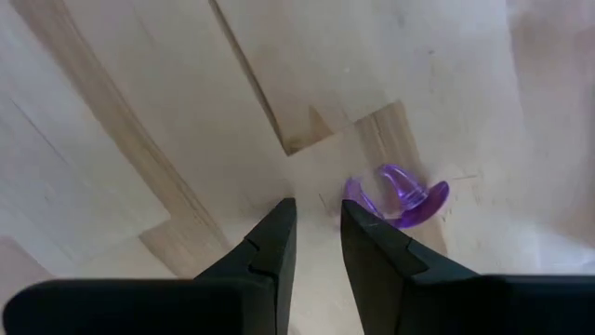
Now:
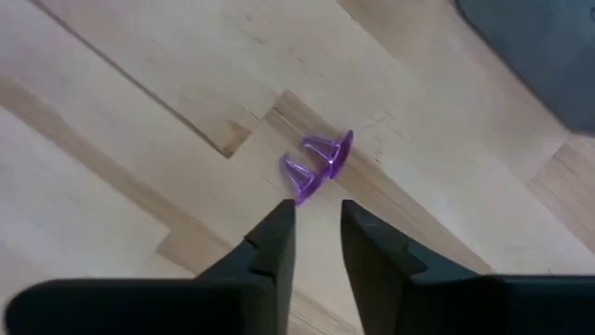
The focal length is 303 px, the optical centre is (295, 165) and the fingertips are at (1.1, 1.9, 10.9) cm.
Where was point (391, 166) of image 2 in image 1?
[454, 229]
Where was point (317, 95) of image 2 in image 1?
[426, 119]
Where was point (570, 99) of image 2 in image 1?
out of view
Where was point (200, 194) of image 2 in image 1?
[230, 186]
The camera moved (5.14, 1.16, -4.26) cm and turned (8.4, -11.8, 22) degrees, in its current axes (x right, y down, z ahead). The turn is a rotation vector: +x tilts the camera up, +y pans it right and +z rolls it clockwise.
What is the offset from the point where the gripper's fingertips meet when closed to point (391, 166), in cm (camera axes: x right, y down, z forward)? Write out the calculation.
Same point in image 1: (454, 229)
Lens distortion: small
Without the rotation = (454, 229) rotated by (-8.4, 11.8, -22) degrees = (575, 199)
Parallax in x = 575 − 391 = 184 px
Pixels from centre = 575 − 295 = 280 px
Depth = (focal length × move right − pixels from centre × move ahead) ÷ parallax = (303 × 5.14 − 280 × (-4.26)) ÷ 184 = (1557.42 − (-1192.8)) ÷ 184 = 2750.22 ÷ 184 = 14.9 cm
Right of the camera = (x − centre x) × depth ÷ focal length = (391 − 295) × 14.9 ÷ 303 = 4.7 cm
Down from the camera = (y − centre y) × depth ÷ focal length = (166 − 165) × 14.9 ÷ 303 = 0.0 cm
Offset = (right, down, depth) − fingertips = (4.7, 0.0, 14.9) − (1.1, 1.9, 10.9) = (3.6, -1.9, 4.0) cm
Between the fingers? no
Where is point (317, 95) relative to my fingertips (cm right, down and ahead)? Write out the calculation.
Same point in image 1: (426, 119)
Lens distortion: small
Without the rotation = (426, 119) rotated by (-8.4, 11.8, -22) degrees = (480, 98)
Parallax in x = 480 − 317 = 163 px
Pixels from centre = 480 − 295 = 185 px
Depth = (focal length × move right − pixels from centre × move ahead) ÷ parallax = (303 × 5.14 − 185 × (-4.26)) ÷ 163 = (1557.42 − (-788.1)) ÷ 163 = 2345.52 ÷ 163 = 14.4 cm
Right of the camera = (x − centre x) × depth ÷ focal length = (317 − 295) × 14.4 ÷ 303 = 1.0 cm
Down from the camera = (y − centre y) × depth ÷ focal length = (95 − 165) × 14.4 ÷ 303 = -3.3 cm
Offset = (right, down, depth) − fingertips = (1.0, -3.3, 14.4) − (1.1, 1.9, 10.9) = (-0.1, -5.2, 3.5) cm
Between the fingers? no
